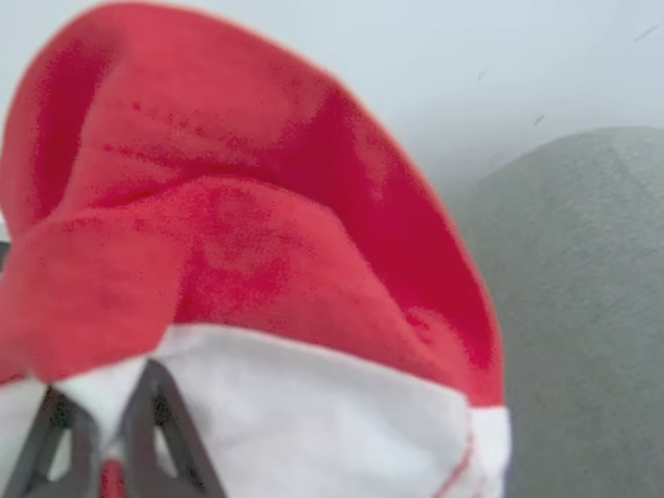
[request] Please give distance of the spot at column 445, row 356 from the spot at column 505, row 89.
1: 62 cm
2: 118 cm
3: 33 cm
4: 224 cm
[reply] 1
[request] Please give distance of the spot at column 48, row 167 from the spot at column 370, row 368.
1: 3 cm
2: 6 cm
3: 2 cm
4: 10 cm
[reply] 2
[request] Please give distance of the spot at column 522, row 101 from the spot at column 526, row 165.
1: 25 cm
2: 15 cm
[reply] 2
[request] If you measured from the camera, would the spot at column 489, row 116 or the spot at column 445, row 356 be closer?
1: the spot at column 445, row 356
2: the spot at column 489, row 116
[reply] 1
[request] depth of the spot at column 522, row 101
1: 72 cm
2: 45 cm
[reply] 1
[request] Where along the depth axis is the spot at column 505, row 89, counting from the camera?
1: 122 cm
2: 212 cm
3: 40 cm
4: 70 cm
[reply] 4
[request] Checking: how far is the spot at column 370, row 368 from my camera right now?
1: 48 cm
2: 11 cm
3: 23 cm
[reply] 2
